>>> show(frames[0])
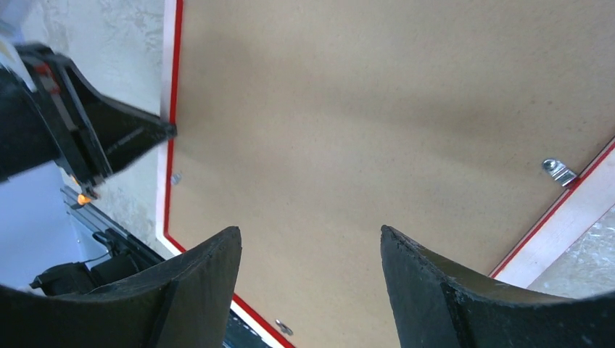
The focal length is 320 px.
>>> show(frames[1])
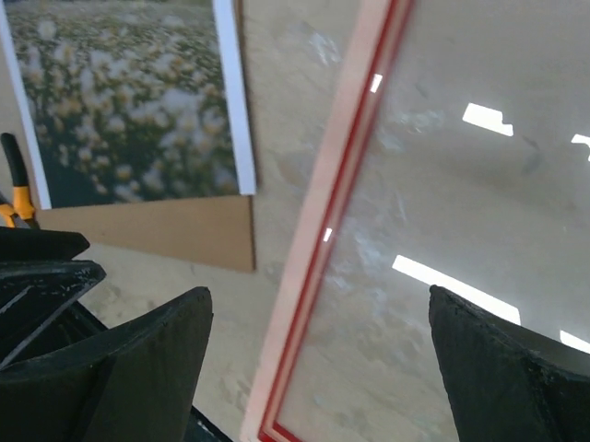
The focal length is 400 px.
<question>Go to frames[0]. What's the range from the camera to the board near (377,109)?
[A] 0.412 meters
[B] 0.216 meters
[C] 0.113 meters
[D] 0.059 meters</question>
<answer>B</answer>
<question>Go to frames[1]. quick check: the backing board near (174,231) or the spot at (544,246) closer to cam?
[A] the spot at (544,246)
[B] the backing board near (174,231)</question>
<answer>A</answer>
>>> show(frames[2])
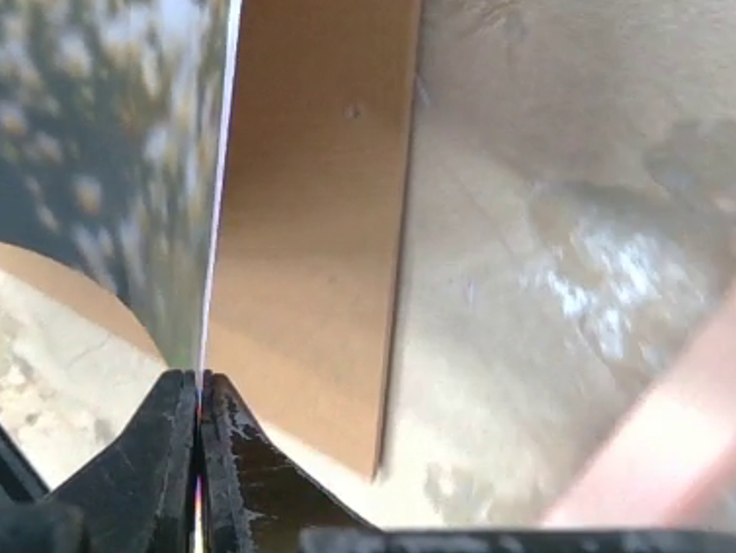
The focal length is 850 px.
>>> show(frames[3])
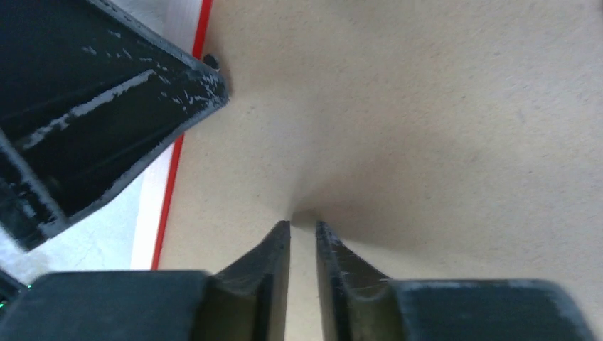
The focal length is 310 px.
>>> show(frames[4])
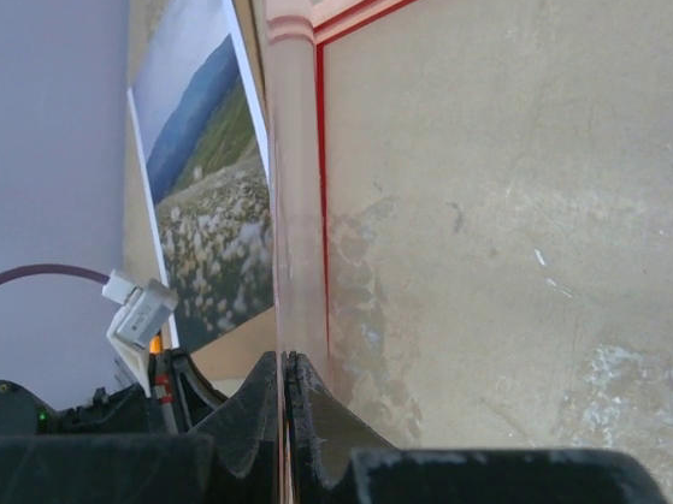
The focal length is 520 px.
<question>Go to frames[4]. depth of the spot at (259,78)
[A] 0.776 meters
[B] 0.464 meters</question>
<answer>B</answer>
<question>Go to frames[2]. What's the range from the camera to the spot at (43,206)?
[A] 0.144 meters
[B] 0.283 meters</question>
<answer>B</answer>
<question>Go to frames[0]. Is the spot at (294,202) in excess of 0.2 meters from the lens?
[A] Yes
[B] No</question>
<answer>A</answer>
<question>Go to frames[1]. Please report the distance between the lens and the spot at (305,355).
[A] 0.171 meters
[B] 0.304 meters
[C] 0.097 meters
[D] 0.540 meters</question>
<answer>B</answer>
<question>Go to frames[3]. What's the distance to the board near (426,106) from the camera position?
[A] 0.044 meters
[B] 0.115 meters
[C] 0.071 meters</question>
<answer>B</answer>
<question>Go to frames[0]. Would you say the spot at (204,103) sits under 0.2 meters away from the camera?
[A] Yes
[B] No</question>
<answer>B</answer>
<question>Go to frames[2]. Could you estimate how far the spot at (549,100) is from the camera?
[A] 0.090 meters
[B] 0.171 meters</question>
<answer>B</answer>
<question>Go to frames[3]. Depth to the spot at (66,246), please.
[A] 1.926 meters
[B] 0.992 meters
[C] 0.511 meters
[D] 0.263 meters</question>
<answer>D</answer>
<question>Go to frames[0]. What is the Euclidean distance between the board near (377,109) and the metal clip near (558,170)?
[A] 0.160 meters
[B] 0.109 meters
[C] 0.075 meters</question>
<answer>B</answer>
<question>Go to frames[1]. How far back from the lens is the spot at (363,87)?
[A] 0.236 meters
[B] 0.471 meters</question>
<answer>A</answer>
